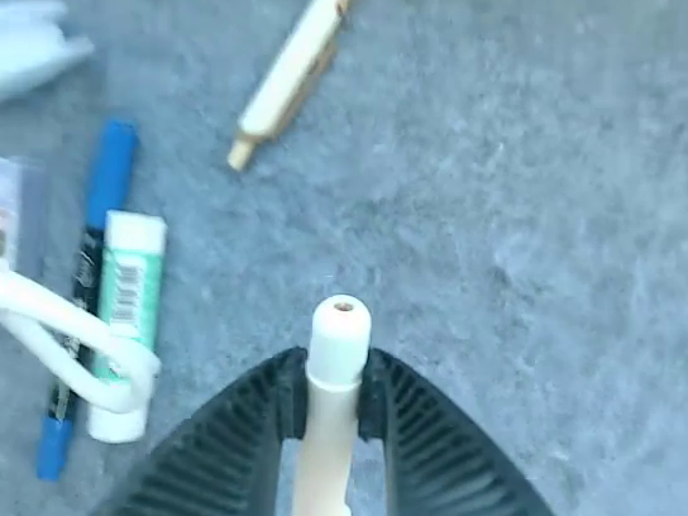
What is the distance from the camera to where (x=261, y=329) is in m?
0.22

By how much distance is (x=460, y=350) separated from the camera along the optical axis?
0.671 ft

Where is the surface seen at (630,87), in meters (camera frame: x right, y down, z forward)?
(0.099, -0.059, 0.194)

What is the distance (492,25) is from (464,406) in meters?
0.14

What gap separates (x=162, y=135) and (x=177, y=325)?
74 millimetres

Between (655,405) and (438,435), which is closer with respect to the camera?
(438,435)

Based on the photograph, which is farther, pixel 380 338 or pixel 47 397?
pixel 47 397

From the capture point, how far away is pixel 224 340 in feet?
0.73

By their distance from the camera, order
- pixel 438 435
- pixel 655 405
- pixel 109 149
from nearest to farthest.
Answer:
pixel 438 435 → pixel 655 405 → pixel 109 149

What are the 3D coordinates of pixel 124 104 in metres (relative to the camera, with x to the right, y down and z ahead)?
(-0.086, -0.060, 0.228)

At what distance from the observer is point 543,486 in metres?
0.20

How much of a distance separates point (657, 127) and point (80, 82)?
0.22 m

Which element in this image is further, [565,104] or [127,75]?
[127,75]

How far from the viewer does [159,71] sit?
22.5cm

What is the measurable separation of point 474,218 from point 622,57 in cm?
7.4

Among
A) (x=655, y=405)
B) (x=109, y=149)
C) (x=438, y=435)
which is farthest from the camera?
(x=109, y=149)

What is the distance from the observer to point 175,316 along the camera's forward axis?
22.5 centimetres

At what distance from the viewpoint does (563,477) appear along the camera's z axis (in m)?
0.20

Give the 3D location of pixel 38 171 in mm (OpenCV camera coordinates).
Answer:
(-121, -35, 234)

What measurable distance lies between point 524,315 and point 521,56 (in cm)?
9.2

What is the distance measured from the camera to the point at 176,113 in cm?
22.4

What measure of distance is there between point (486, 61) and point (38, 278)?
193 millimetres

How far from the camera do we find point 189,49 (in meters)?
0.22
